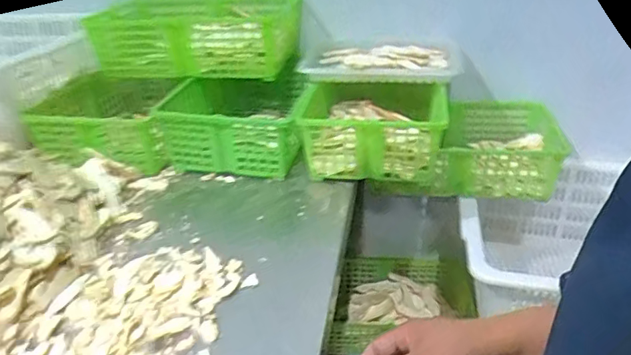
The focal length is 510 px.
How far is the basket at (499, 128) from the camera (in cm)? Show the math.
Edge pixels: (440, 151), (572, 151)
True size ~ 24.3 cm
Size in the image = 572 - 440 = 132 px
Distance from the camera = focal length * true size / size in the image = 510 * 24.3 / 132 = 93.9 cm
